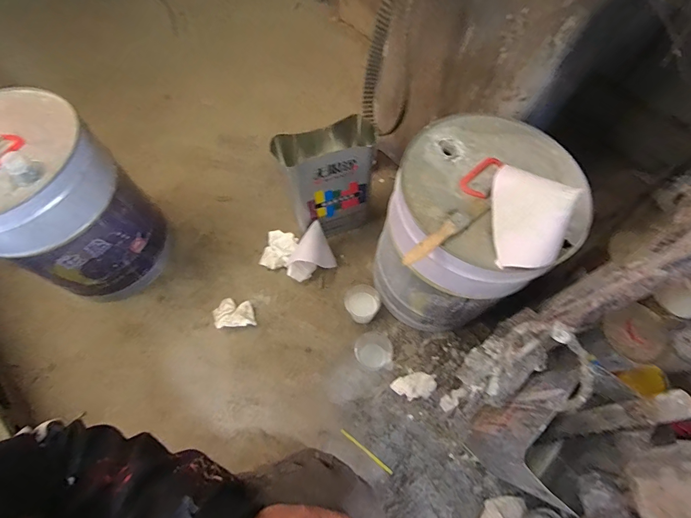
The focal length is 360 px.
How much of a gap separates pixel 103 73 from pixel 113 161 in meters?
0.639

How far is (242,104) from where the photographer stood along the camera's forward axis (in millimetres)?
1041

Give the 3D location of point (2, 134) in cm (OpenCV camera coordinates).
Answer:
(-53.0, -19.2, 55.0)

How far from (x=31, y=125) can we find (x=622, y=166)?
1.201 m

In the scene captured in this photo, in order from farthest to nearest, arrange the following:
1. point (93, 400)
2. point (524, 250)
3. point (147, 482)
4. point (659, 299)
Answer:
1. point (93, 400)
2. point (659, 299)
3. point (524, 250)
4. point (147, 482)

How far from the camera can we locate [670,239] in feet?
1.022

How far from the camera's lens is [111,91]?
1044mm

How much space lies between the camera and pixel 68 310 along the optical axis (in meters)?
0.783

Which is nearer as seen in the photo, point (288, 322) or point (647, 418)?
point (647, 418)

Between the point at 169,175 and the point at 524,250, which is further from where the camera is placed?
the point at 169,175

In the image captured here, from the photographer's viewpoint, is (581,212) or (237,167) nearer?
(581,212)

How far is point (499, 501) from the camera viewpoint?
0.634 m

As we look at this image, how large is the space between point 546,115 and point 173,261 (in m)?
0.902

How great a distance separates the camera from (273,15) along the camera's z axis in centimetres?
124.2

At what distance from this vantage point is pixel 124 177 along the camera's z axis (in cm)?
67.6

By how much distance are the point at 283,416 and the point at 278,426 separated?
2.0 centimetres

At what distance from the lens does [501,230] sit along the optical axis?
1.486 feet

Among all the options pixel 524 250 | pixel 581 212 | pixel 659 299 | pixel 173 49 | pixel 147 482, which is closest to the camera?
pixel 147 482

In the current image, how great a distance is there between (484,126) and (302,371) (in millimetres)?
559

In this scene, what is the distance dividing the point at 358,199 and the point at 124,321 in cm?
57.1

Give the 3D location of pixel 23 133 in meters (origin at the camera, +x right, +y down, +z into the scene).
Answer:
(-0.507, -0.198, 0.560)

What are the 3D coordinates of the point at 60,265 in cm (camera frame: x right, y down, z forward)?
(-50.2, 1.1, 62.6)

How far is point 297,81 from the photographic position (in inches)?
43.00
